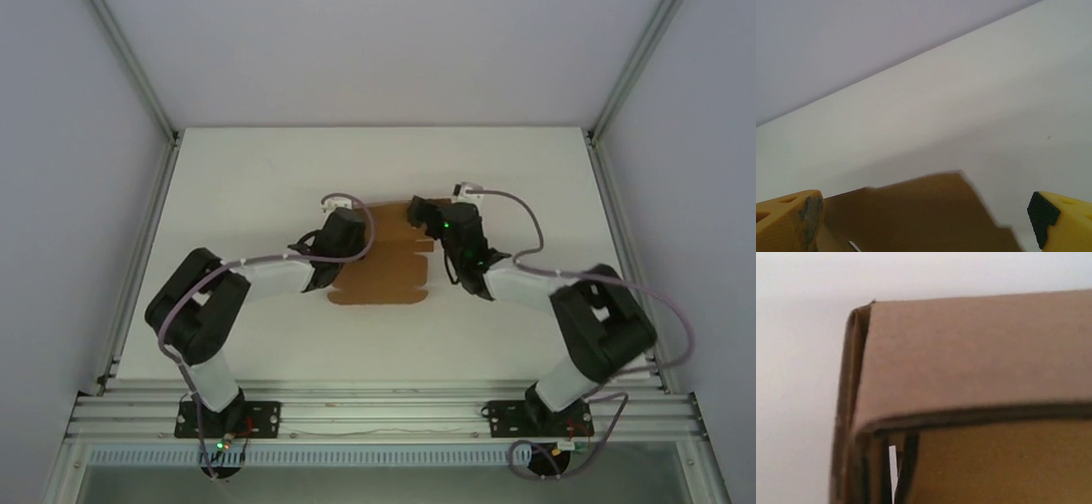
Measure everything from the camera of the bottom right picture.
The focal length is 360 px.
Q1. Which is the far one, the point at (825, 290) or the point at (799, 483)?
A) the point at (799, 483)
B) the point at (825, 290)
A1. B) the point at (825, 290)

Q2. What's the depth to the point at (829, 432)?
A) 7.5 cm
B) 11.0 cm
C) 23.4 cm
D) 16.0 cm
A2. D) 16.0 cm

Q3. Answer this for the image: the point at (839, 272) closer to the camera than the point at (835, 358)?
A) No
B) Yes
A3. A) No

Q4. Need depth of the point at (791, 436) from the camera.
A) 15.6 cm
B) 26.4 cm
A4. A) 15.6 cm

